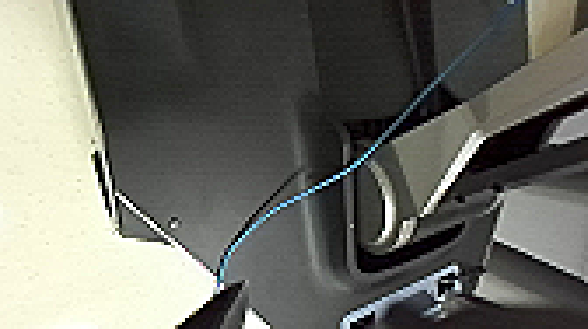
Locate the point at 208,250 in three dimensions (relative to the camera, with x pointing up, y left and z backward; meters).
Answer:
(-0.086, 0.086, -0.318)

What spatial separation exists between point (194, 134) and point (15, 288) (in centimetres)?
47.0

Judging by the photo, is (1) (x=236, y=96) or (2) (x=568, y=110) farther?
(1) (x=236, y=96)

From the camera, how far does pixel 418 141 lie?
286 mm

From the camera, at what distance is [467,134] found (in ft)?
0.837

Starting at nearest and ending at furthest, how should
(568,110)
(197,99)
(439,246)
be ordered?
(568,110)
(197,99)
(439,246)

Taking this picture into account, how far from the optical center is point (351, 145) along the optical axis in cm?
32.9

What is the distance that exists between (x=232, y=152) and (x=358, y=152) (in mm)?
129

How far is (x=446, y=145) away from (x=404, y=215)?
77 millimetres

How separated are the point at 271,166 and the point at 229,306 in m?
0.240

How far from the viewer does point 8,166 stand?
48.2 cm

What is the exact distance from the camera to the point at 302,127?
1.130ft

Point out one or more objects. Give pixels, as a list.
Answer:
- blue cable [351,166]

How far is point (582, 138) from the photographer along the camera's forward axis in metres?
0.233

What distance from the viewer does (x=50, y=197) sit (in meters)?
0.512

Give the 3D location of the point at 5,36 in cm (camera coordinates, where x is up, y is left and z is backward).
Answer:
(18.5, 41.7, -45.7)

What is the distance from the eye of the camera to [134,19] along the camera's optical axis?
0.285 meters

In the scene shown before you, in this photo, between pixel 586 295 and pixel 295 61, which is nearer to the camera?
pixel 295 61
